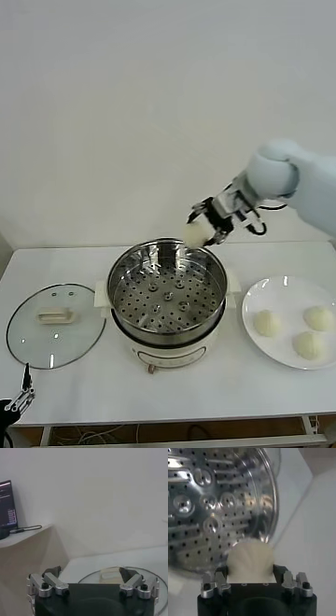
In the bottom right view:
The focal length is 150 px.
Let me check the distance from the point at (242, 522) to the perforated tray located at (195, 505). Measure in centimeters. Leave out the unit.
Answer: 11.9
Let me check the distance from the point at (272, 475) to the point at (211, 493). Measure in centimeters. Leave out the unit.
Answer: 14.4
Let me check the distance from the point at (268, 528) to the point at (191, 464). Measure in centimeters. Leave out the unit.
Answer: 21.0
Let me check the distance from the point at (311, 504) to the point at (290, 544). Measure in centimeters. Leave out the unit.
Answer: 23.4
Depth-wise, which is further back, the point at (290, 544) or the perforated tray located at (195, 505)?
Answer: point at (290, 544)
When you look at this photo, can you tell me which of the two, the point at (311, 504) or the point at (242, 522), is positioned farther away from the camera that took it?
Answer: point at (311, 504)
